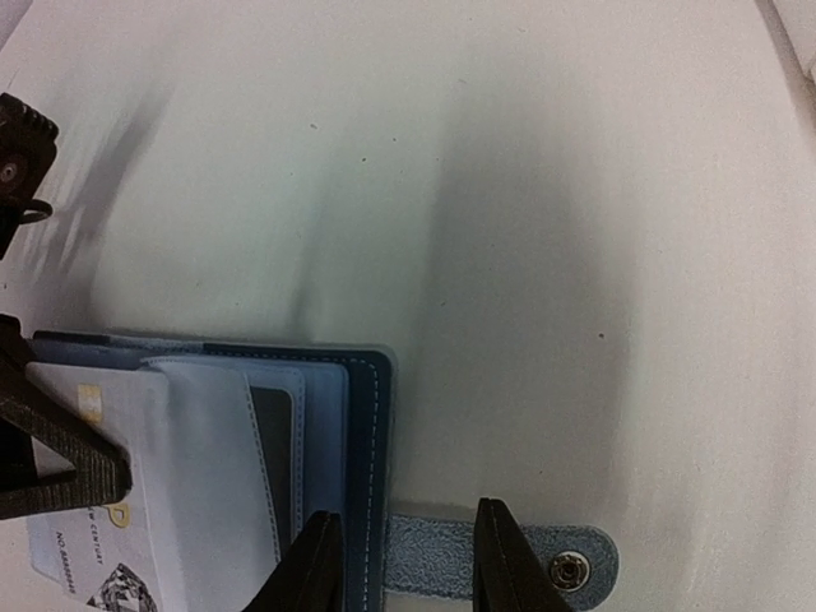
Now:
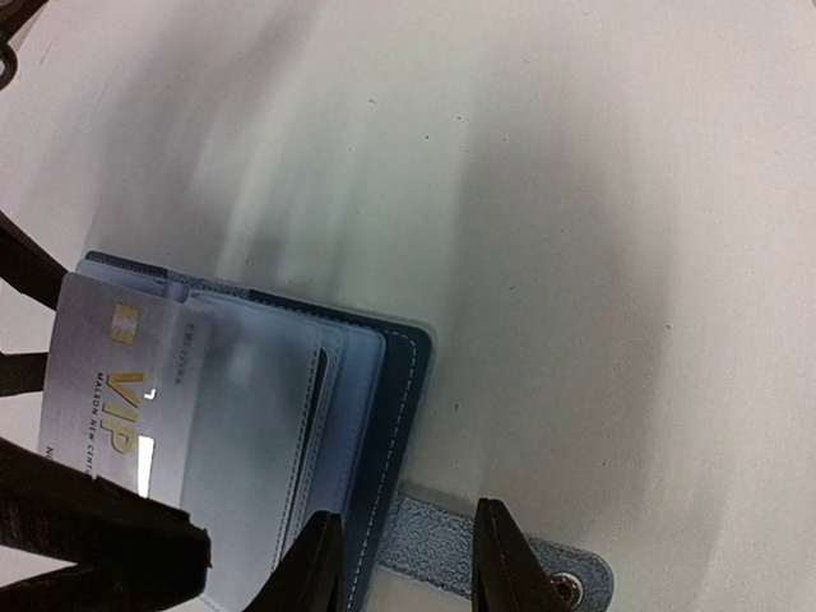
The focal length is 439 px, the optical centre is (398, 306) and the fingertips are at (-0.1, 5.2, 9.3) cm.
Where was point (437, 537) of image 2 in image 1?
[433, 548]
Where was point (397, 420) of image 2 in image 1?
[371, 443]
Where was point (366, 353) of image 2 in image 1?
[330, 387]
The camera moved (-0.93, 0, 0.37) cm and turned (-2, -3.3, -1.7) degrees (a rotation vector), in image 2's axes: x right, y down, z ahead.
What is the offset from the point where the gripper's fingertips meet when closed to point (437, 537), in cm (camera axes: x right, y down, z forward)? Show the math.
In image 1: (433, 548)
Lens distortion: too large to triangulate
Estimated depth ≈ 10.1 cm
Right of the camera ≈ 1.0 cm
Down from the camera ≈ 5.9 cm
Offset = (right, down, depth) - fingertips = (1.0, 5.9, 10.1) - (-0.1, 5.2, 9.3) = (1.1, 0.7, 0.8) cm
Between the fingers? yes
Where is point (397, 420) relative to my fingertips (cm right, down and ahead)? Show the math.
In image 1: (371, 443)
Lens distortion: small
With the camera's turn undone = (371, 443) rotated by (2, 3.3, 1.7) degrees = (393, 426)
Parallax in y = 426 - 420 = 6 px, too small to triangulate
Estimated depth ≈ 10.7 cm
Right of the camera = (x - centre x) * depth / focal length = (397 - 398) * 10.7 / 439 = 0.0 cm
Down from the camera = (y - centre y) * depth / focal length = (420 - 306) * 10.7 / 439 = 2.8 cm
Offset = (right, down, depth) - fingertips = (0.0, 2.8, 10.7) - (-0.1, 5.2, 9.3) = (0.1, -2.4, 1.4) cm
Between the fingers? no
